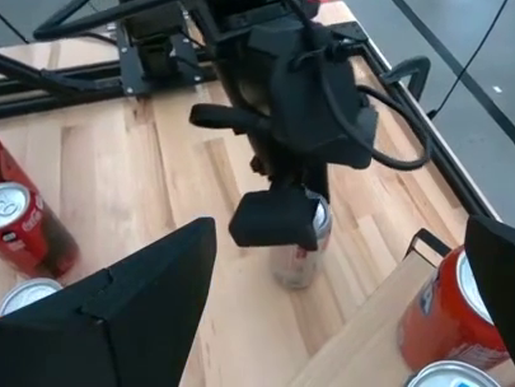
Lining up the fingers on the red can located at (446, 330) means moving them 7.2 cm right and 12.1 cm down.
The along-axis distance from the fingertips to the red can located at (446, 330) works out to 9.4 cm.
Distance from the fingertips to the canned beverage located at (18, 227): 40.8 cm.
